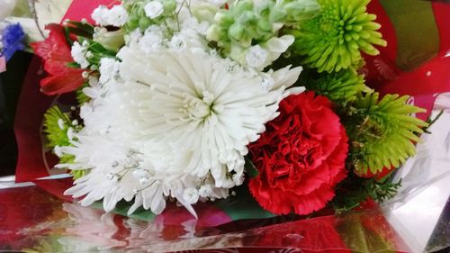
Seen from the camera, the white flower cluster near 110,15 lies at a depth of 517 mm.
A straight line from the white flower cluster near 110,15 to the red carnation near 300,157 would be 139 mm long.
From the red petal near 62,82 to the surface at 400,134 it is 211 mm.
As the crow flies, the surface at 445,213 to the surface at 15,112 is 299 mm.
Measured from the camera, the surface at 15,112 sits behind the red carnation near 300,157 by 89 mm.
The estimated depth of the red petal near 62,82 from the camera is 569 mm.
